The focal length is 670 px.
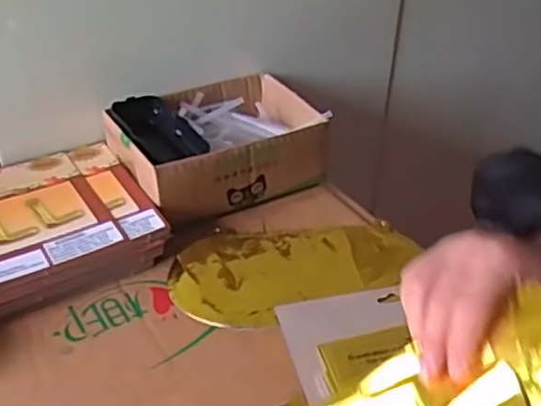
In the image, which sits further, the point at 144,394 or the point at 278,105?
the point at 278,105

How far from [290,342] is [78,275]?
0.18 meters

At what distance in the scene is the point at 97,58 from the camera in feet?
2.44

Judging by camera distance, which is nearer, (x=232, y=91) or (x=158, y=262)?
(x=158, y=262)

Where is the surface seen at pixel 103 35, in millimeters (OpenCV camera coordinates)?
(-180, -181, 744)

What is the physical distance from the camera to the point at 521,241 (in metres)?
0.39

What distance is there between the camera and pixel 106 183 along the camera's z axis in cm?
63.5

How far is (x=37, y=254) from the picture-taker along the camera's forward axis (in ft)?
1.82

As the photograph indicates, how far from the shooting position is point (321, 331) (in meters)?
0.51

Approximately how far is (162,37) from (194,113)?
0.13m

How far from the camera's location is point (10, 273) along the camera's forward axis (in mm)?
536

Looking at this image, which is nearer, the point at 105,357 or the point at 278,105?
the point at 105,357

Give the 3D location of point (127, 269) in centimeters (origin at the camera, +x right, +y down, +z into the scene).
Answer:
(-12.1, 5.7, 57.9)

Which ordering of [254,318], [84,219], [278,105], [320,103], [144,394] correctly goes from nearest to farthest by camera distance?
1. [144,394]
2. [254,318]
3. [84,219]
4. [278,105]
5. [320,103]

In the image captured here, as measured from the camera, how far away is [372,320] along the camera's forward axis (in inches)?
20.30

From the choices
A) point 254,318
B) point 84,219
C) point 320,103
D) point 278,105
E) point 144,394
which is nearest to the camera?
point 144,394

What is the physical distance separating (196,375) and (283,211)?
21.8cm

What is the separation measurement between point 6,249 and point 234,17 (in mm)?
379

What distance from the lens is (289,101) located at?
730 mm

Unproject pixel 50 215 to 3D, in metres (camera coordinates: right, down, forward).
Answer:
(-0.190, 0.011, 0.597)

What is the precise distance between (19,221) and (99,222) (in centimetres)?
6.8

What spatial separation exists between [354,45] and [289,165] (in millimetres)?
225

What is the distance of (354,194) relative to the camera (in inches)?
35.49
